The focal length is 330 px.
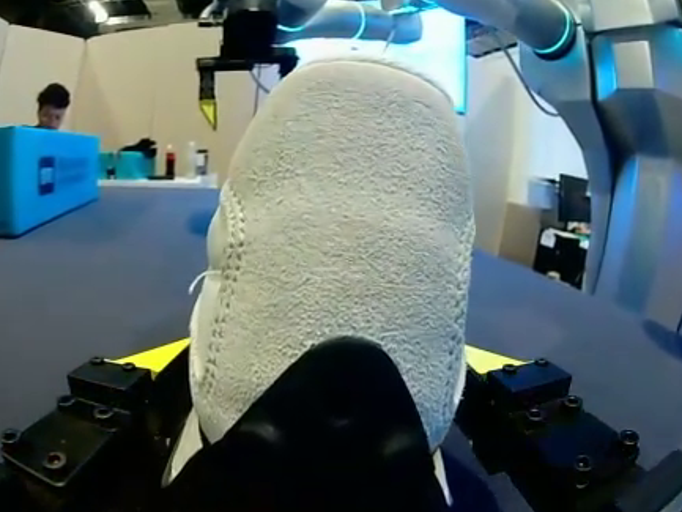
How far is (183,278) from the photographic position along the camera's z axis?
0.265 m

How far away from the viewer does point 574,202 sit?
2155 mm

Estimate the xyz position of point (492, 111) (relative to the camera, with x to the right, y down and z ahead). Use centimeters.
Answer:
(141.7, -128.8, 263.3)

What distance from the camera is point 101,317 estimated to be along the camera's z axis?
17.5 centimetres

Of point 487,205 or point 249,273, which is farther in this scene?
point 487,205

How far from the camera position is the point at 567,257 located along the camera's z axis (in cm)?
201.8

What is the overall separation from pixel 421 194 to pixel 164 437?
0.084 metres

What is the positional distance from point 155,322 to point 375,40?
2.621 ft

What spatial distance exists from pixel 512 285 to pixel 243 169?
33.1cm

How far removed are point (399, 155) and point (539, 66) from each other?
0.703 metres

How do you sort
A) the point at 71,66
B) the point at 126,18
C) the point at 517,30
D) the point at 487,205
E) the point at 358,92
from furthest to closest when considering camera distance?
the point at 126,18 → the point at 487,205 → the point at 71,66 → the point at 517,30 → the point at 358,92

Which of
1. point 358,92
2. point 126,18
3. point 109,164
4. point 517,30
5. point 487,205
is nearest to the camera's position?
point 358,92

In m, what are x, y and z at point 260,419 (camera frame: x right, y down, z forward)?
(-0.013, 0.028, 0.051)

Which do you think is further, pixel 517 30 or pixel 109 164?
pixel 109 164

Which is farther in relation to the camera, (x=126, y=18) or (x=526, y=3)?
(x=126, y=18)

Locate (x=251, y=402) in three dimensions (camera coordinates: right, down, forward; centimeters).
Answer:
(-1.6, 2.7, 5.6)

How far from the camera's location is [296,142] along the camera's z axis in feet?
0.201

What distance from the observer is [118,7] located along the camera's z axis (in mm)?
2945

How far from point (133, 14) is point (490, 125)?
4962 mm

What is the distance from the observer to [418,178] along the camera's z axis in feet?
0.204

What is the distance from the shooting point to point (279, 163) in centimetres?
6.2

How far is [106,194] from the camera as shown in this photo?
0.661 m

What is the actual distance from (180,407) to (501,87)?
338.5cm
